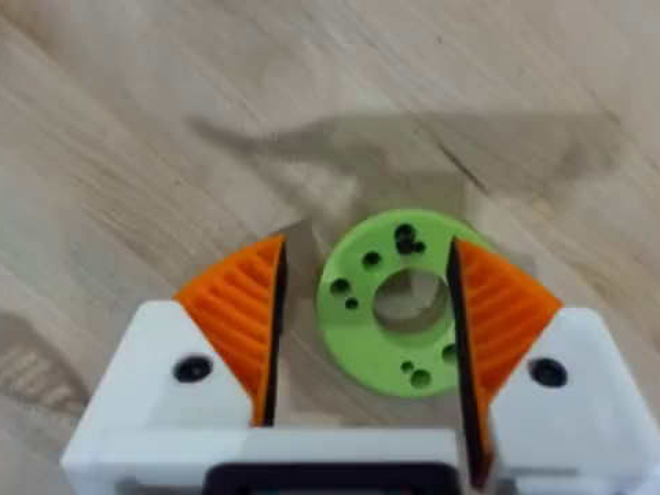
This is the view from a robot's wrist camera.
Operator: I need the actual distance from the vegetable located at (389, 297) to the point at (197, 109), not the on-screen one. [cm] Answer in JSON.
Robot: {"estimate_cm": 12.8}
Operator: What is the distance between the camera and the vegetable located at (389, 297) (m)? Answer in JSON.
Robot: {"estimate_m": 0.251}
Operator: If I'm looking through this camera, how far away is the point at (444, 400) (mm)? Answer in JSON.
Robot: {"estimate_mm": 260}
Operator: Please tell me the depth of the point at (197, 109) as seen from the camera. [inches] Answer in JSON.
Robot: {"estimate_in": 9.3}
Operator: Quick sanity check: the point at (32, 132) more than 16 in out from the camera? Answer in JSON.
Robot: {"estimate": false}
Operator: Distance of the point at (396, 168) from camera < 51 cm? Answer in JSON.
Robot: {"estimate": true}
